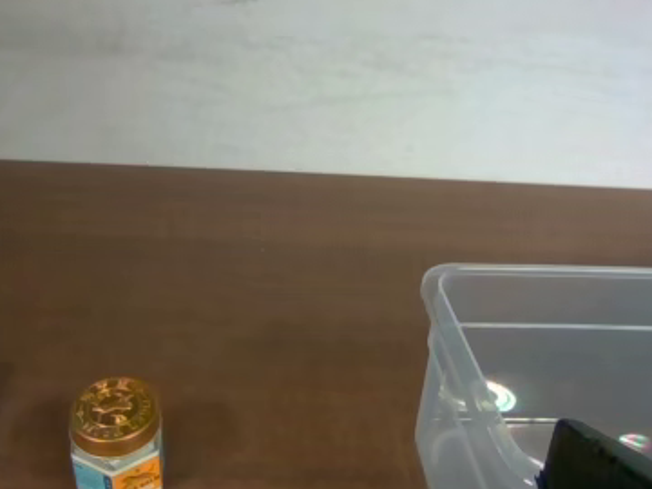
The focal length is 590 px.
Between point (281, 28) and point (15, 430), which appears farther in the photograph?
point (281, 28)

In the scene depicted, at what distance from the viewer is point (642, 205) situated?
0.634 meters

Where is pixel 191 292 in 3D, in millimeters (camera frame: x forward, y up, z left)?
(421, -35, 99)

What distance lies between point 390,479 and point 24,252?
0.328 metres

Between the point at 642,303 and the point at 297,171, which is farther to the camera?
the point at 297,171

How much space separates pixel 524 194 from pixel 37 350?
491 mm

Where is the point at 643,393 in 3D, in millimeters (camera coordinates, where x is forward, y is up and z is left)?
(339, -82, -173)

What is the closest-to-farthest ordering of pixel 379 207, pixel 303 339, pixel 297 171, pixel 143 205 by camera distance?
pixel 303 339
pixel 143 205
pixel 379 207
pixel 297 171

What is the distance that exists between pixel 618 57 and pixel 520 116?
10.3 centimetres

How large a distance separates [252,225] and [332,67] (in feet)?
0.605

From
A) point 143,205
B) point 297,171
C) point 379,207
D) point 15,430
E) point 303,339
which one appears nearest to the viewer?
point 15,430

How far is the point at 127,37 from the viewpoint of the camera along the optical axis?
554 mm

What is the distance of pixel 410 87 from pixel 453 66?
46 mm

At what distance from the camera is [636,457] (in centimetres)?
8.3

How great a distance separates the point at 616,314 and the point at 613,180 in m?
0.408

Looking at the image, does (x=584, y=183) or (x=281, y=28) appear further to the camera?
(x=584, y=183)

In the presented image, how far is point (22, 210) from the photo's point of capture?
1.653 ft

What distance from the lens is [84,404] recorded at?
254mm

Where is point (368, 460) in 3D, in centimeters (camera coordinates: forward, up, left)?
(30.9, -11.3, -2.1)

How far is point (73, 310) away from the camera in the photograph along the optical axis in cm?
39.0

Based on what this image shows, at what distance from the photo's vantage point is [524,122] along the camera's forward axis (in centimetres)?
62.6

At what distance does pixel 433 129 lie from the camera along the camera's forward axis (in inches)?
24.54

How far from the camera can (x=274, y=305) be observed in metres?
0.418
